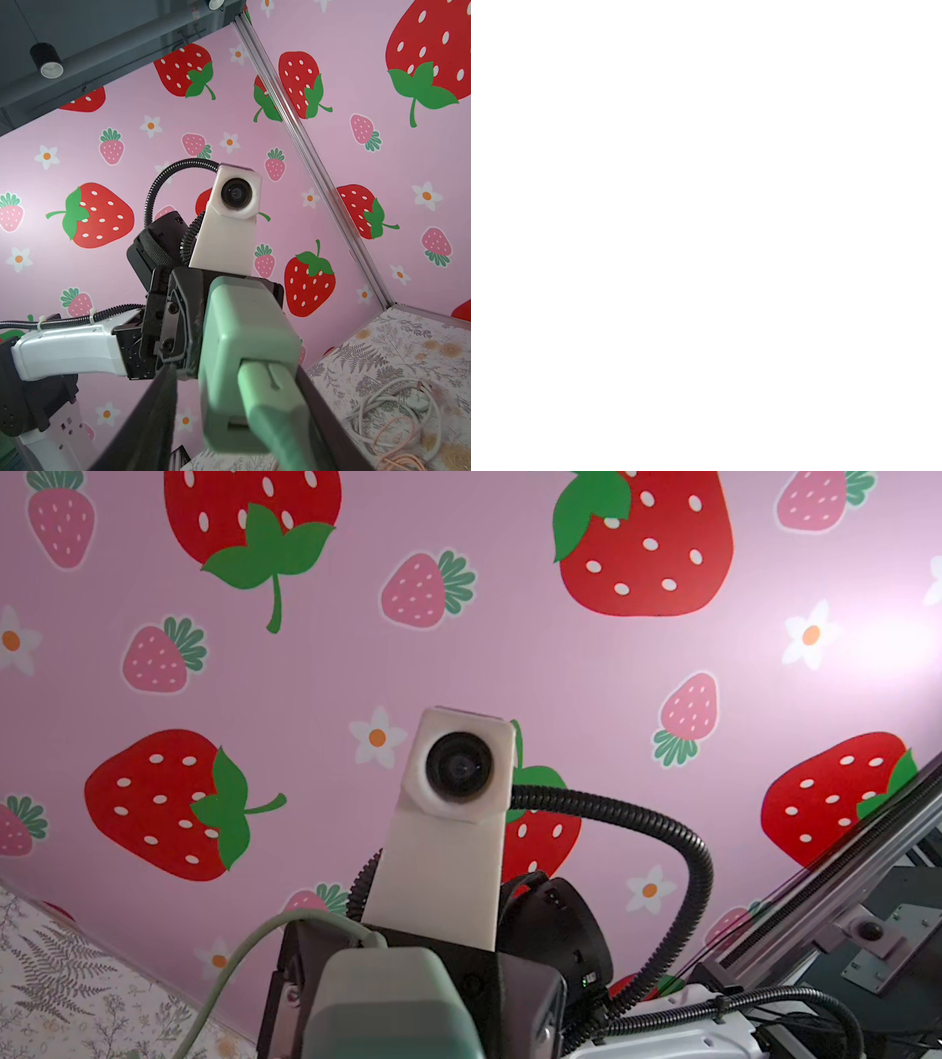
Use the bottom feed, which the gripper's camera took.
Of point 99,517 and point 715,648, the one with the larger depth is point 715,648.
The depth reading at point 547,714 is 65.9 centimetres.
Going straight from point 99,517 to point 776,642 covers 70.3 centimetres.
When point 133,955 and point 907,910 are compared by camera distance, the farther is point 907,910.
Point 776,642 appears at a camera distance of 68.1 centimetres.
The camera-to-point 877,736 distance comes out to 72.9 centimetres.
